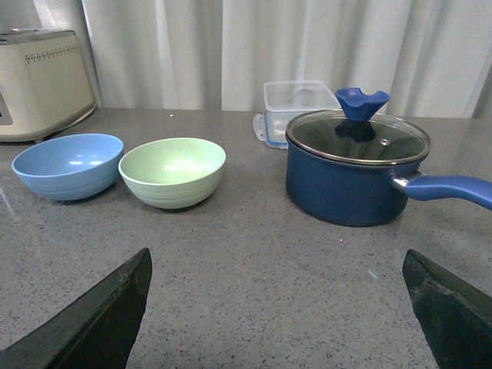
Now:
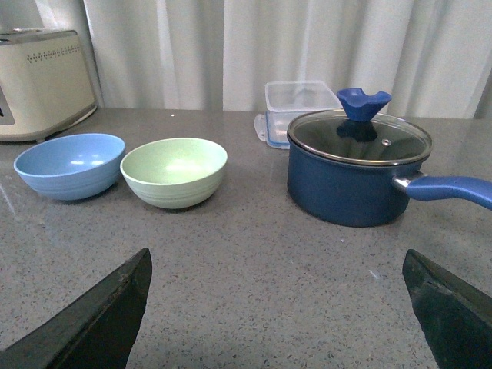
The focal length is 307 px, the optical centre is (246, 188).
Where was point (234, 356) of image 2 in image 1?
[233, 356]
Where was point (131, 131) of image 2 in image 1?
[130, 131]
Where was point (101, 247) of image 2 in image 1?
[99, 248]
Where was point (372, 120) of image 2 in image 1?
[370, 119]
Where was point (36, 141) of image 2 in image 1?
[34, 142]
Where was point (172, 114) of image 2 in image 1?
[171, 115]
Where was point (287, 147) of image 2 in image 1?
[286, 147]
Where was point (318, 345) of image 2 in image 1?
[317, 345]
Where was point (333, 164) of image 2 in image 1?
[331, 163]
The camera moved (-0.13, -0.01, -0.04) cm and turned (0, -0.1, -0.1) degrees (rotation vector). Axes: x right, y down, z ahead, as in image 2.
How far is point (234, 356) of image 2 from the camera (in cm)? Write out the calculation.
Match in image 1: (233, 356)
Lens distortion: small
With the camera's turn undone = (233, 356) rotated by (0, 0.1, 0.1) degrees = (233, 356)
Shift in x = 233 - 234 = -1 px, too small to triangulate
Depth by eye ~ 22.9 cm
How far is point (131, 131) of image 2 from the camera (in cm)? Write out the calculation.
Match in image 1: (130, 131)
Lens distortion: small
With the camera's turn undone = (130, 131) rotated by (0, 0.1, 0.1) degrees = (131, 131)
Shift in x = 131 - 131 = 0 px, too small to triangulate
Depth by eye ~ 63.7 cm
